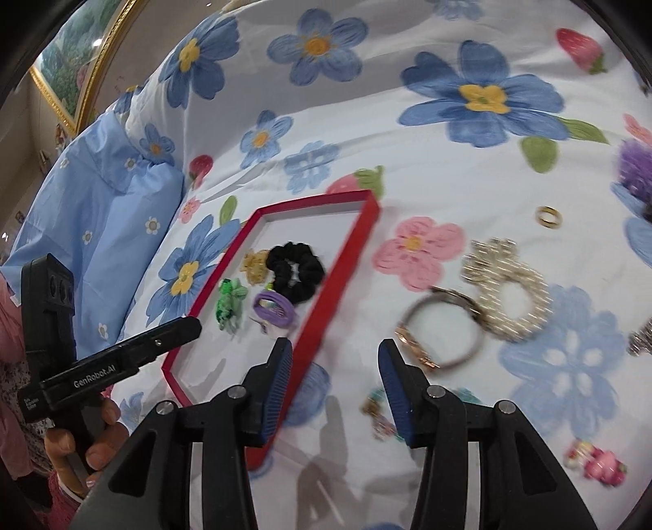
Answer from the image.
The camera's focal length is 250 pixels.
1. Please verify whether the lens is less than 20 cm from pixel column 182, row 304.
No.
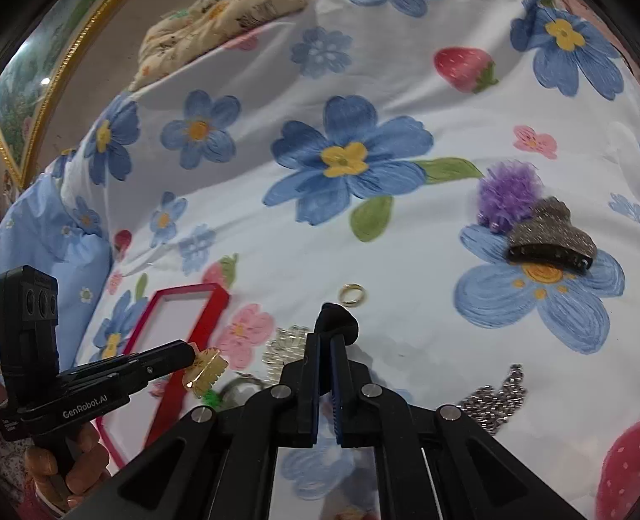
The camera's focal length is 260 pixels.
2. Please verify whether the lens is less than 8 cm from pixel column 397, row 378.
No.
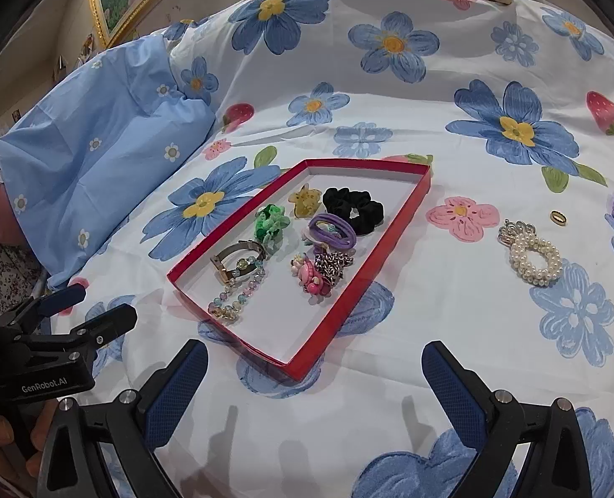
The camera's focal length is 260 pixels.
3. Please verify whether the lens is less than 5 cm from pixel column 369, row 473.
No.
